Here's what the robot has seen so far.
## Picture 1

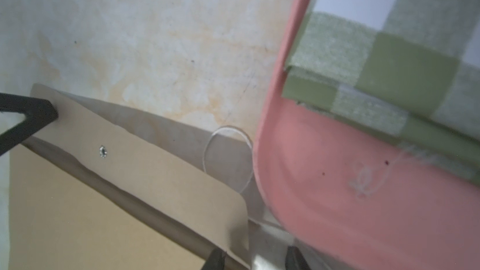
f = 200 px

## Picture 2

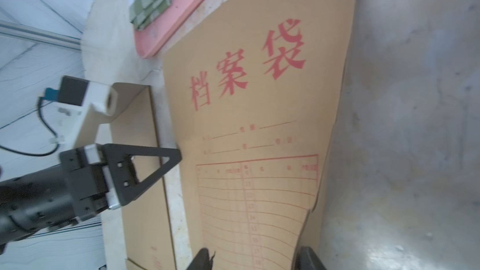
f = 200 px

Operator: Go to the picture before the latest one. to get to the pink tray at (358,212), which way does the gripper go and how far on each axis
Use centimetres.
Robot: 4.2cm to the right, 2.7cm up and 0.2cm back
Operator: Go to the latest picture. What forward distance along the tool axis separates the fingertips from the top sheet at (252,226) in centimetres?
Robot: 6.4cm
